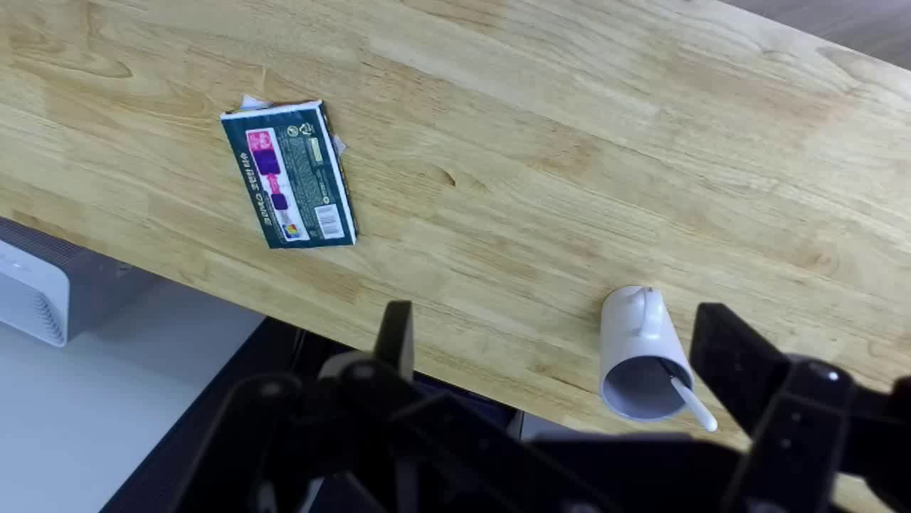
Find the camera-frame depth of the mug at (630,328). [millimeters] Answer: 507 millimeters
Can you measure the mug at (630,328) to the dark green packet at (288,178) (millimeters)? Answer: 385 millimeters
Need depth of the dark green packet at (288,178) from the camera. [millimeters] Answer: 561 millimeters
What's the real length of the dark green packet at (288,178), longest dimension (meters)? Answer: 0.163 meters
